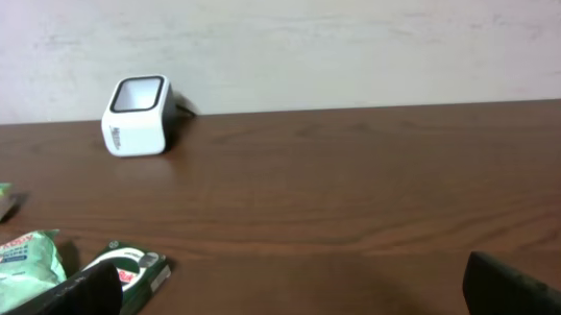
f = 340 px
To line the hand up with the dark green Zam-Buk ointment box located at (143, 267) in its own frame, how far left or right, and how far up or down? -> left: 12.0 cm, then down: 12.5 cm
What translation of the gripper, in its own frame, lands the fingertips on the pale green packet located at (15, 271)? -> left: 22.4 cm, then down: 12.4 cm, then forward: 14.2 cm
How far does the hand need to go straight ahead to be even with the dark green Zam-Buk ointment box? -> 15.0 cm
